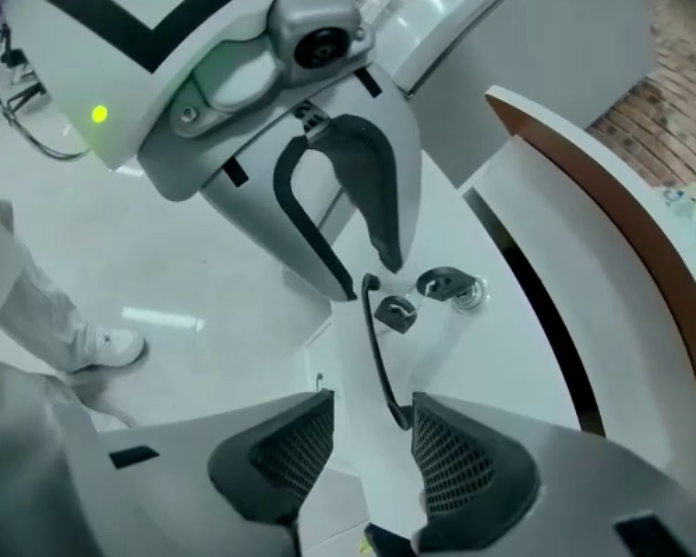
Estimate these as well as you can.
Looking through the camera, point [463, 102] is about 35.3cm away.
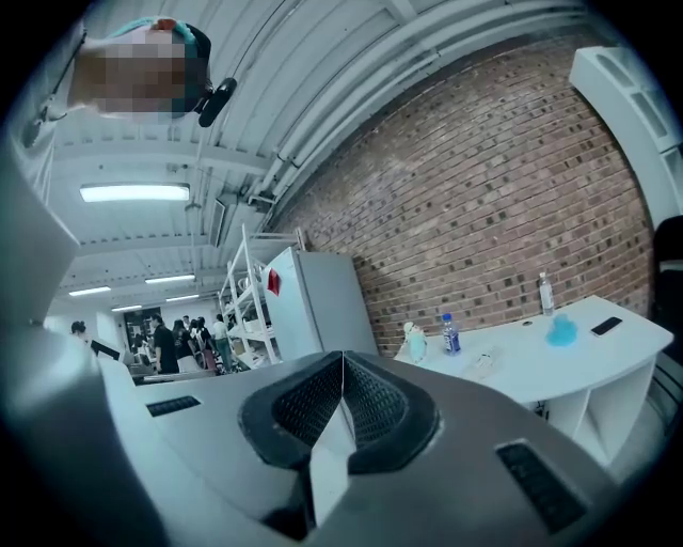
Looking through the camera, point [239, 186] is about 180.7cm away.
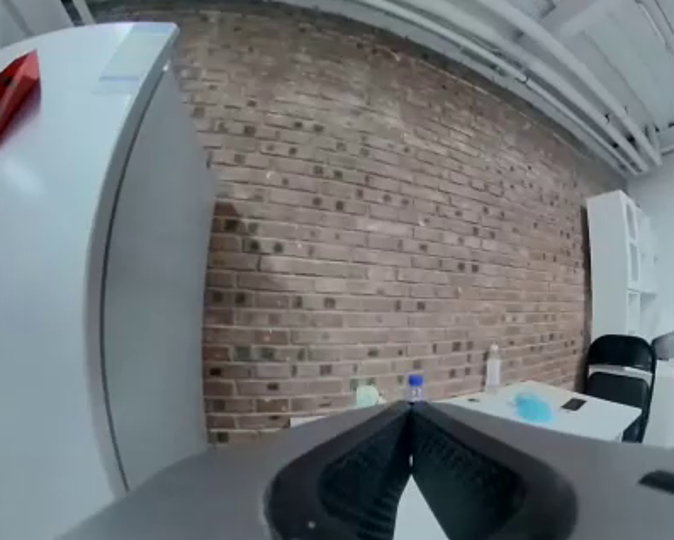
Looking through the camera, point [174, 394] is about 51.6cm away.
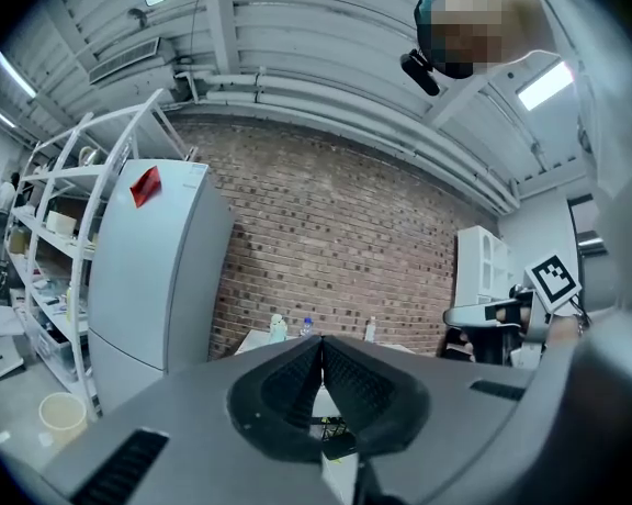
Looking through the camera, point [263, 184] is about 121.1cm away.
